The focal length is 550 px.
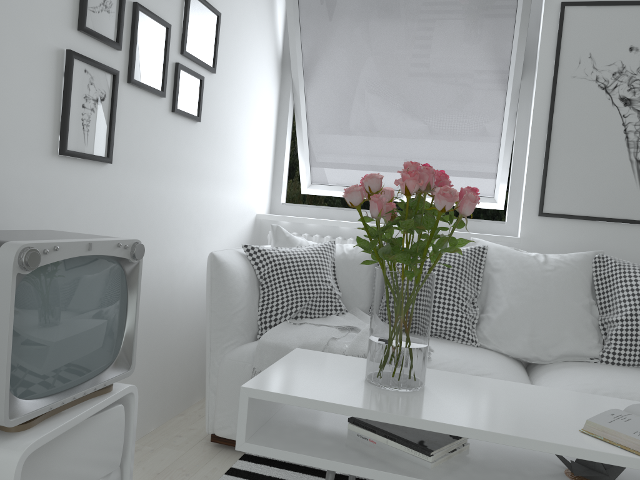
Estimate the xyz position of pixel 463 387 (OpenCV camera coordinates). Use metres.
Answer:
(0.39, 0.40, 1.52)

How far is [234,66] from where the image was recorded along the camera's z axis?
2.69 metres

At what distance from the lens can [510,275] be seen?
2.42 m

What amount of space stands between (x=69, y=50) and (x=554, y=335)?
203 centimetres

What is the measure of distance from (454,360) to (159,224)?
4.09ft

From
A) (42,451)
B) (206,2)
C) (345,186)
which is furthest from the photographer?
(345,186)

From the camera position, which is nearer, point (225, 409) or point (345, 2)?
point (225, 409)

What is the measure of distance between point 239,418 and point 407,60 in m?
2.36

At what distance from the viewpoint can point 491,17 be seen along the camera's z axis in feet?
9.42

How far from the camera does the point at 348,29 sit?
3.10m

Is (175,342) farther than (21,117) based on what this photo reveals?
Yes

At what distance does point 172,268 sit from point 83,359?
3.57 feet

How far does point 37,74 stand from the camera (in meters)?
1.52

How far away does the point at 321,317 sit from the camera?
2.47 meters

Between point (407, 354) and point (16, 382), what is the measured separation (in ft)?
2.90

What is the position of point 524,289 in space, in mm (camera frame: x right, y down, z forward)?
(871, 209, 2359)

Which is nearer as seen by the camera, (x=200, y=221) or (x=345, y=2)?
(x=200, y=221)

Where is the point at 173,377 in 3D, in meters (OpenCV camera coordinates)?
(-0.64, 0.60, 2.41)

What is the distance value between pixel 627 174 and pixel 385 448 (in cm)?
205

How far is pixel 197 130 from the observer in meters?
2.40

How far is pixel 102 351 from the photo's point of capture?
131cm

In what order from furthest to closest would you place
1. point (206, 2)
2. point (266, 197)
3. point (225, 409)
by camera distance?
point (266, 197), point (206, 2), point (225, 409)

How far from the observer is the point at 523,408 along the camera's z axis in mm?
1385
